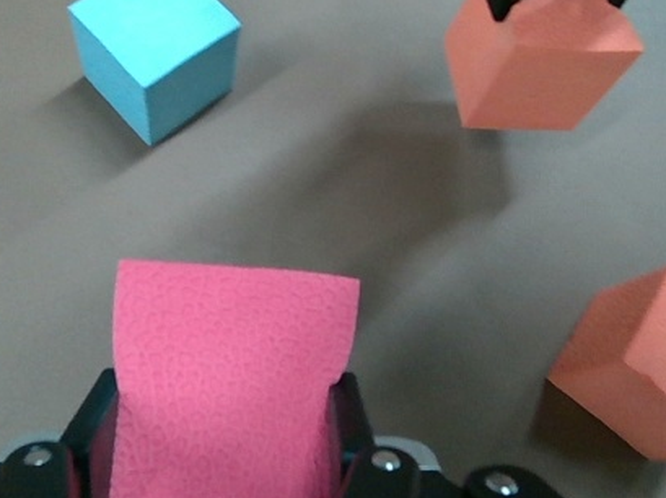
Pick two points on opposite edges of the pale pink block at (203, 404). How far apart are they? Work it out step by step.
Real size ≈ 4.9 cm
Endpoints: (119, 399), (330, 412)
Apparent size = √((330 − 119)² + (412 − 399)²) = 211 px
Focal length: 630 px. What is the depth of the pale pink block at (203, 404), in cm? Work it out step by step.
Depth = focal length × real size / apparent size = 630 × 4.9 / 211 = 14.6 cm
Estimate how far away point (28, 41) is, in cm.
36.0
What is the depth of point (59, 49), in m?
0.360
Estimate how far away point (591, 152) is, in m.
0.379
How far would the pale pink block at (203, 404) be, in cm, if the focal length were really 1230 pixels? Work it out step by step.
Depth = focal length × real size / apparent size = 1230 × 4.9 / 211 = 28.6 cm
